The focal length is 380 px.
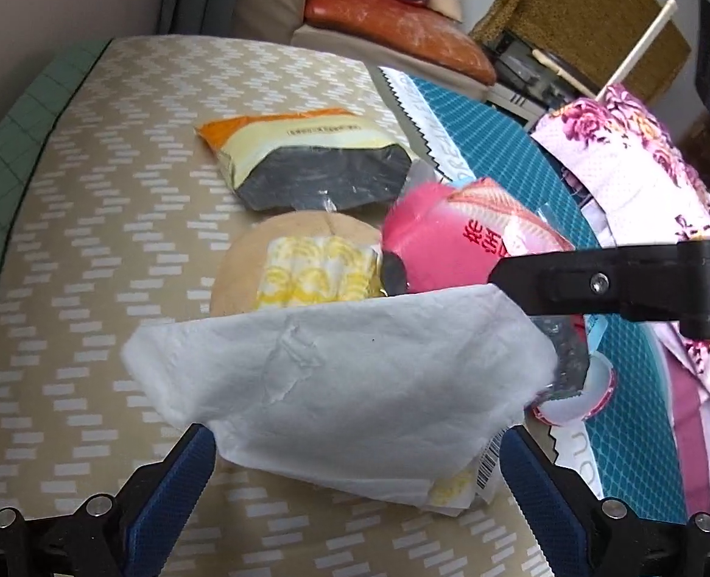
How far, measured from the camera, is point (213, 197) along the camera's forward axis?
19.8 cm

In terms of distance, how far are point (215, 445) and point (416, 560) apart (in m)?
0.10

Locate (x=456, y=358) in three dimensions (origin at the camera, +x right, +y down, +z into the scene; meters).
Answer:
(0.028, 0.019, 0.098)

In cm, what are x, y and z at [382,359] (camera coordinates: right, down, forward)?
(0.7, 1.8, 9.6)

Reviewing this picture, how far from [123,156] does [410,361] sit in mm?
211

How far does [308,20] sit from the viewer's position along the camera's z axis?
822mm

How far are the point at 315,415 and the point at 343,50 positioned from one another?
3.504ft

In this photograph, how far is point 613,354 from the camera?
10.67 inches

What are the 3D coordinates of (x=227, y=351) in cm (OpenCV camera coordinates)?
(-3.5, 1.7, 9.7)

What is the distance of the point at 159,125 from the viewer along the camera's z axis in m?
0.21

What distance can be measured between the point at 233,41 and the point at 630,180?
72.8 cm

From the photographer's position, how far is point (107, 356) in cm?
13.3

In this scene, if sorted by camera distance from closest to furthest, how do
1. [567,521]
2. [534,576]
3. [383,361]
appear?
[567,521] < [383,361] < [534,576]

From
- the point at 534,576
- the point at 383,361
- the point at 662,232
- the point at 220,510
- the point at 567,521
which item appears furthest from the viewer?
the point at 662,232

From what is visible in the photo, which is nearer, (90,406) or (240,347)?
(240,347)

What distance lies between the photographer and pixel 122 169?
186 mm

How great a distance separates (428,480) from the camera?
0.385 feet

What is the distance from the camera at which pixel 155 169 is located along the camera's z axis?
0.638 ft

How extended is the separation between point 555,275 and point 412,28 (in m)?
1.14

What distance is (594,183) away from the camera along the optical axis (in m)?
0.66

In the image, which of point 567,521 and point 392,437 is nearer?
point 567,521

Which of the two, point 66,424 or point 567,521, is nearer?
point 567,521

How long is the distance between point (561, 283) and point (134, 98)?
11.66 inches
